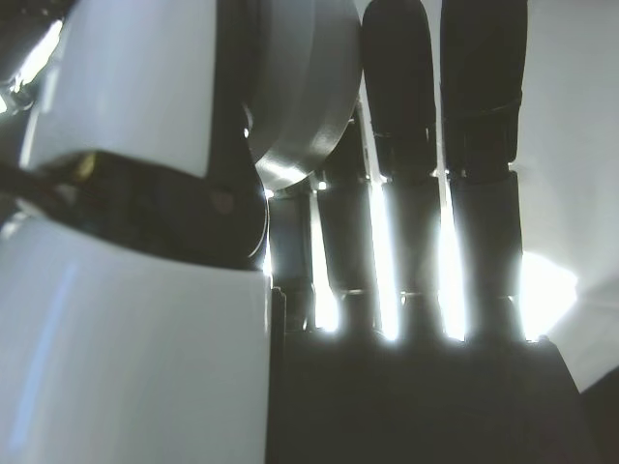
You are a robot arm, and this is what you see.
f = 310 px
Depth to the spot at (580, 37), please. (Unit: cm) 23.0 cm
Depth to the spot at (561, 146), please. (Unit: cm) 25.2 cm
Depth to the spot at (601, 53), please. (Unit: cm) 22.8 cm
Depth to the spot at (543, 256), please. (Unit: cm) 27.0 cm
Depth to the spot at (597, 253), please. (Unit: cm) 25.4 cm
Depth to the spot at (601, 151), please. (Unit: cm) 24.1 cm
